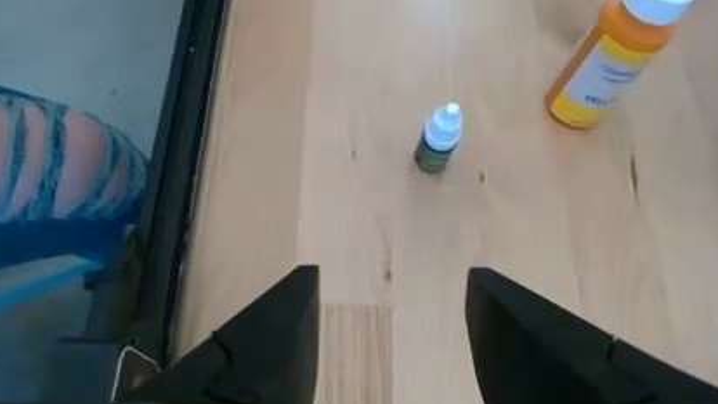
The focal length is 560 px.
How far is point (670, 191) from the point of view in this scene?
1.030 feet

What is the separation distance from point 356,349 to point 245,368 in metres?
0.200

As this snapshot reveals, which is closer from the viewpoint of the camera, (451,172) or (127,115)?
(451,172)

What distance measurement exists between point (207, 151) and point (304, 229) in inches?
2.70

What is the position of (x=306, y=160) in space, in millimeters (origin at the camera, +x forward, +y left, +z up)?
(299, 28, 22)

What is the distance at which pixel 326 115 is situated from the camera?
31.3cm

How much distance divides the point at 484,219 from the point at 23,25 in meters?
1.373

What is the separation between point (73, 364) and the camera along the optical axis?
192 mm

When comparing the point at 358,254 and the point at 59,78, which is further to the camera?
the point at 59,78

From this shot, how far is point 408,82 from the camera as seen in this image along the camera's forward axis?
1.076 ft

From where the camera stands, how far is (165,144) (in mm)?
290

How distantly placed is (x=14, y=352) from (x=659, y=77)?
108.2cm

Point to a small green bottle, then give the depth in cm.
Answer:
[439, 139], 27.5 cm

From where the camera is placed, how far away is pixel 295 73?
1.060 ft

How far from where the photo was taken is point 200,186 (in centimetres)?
28.9

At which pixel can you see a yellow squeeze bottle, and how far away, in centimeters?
[623,42], 26.6 centimeters

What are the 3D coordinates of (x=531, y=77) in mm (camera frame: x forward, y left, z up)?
(339, -103, 75)

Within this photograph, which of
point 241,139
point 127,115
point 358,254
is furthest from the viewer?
point 127,115

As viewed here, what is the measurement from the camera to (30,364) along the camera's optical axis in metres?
0.982
